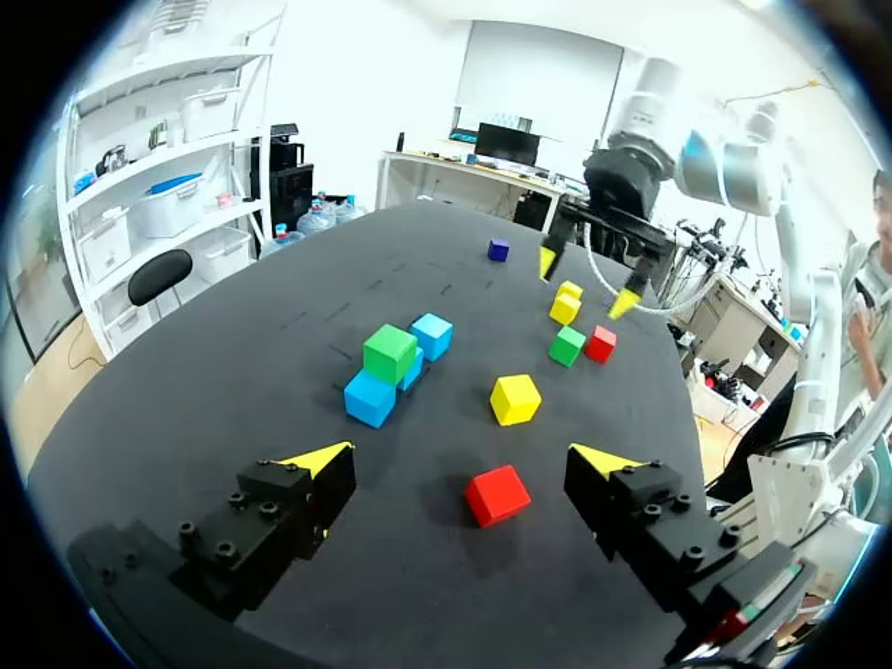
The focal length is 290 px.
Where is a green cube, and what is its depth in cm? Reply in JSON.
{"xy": [388, 351], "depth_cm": 20.7}
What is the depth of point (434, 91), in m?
2.327
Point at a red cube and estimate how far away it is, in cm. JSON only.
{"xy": [496, 494], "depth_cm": 16.6}
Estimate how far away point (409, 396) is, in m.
0.251
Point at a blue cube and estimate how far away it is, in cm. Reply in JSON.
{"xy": [370, 397], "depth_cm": 20.7}
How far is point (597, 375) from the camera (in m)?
0.318
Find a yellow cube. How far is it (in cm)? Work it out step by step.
Position in the image: (516, 397)
Endpoints: (491, 404), (538, 393)
Span in the image = √((538 - 491)² + (404 - 393)²) = 48 px
Physical span ≈ 4.2 cm
Distance = focal length × physical span / span in the image = 290 × 4.2 / 48 = 25.4 cm
